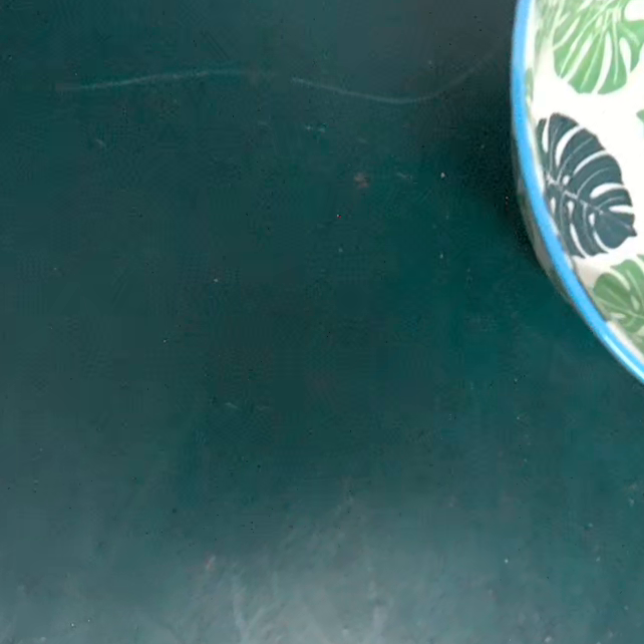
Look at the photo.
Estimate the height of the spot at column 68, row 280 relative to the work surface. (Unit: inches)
0.0 inches.

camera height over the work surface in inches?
6.5 inches.

